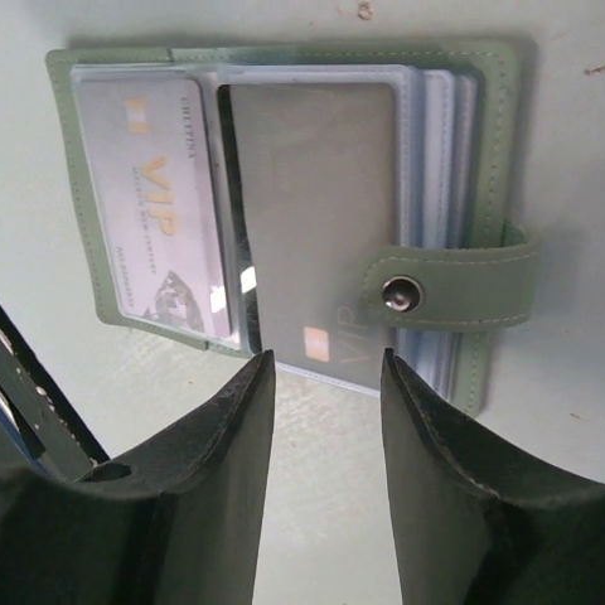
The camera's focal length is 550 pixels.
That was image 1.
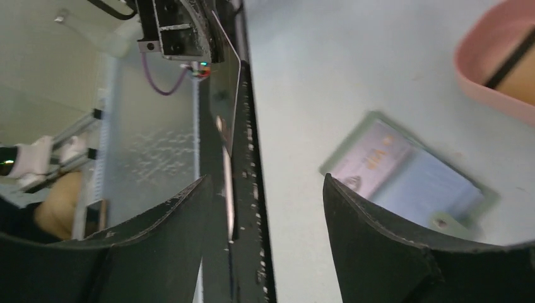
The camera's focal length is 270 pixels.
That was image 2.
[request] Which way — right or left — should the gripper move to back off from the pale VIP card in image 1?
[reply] Right.
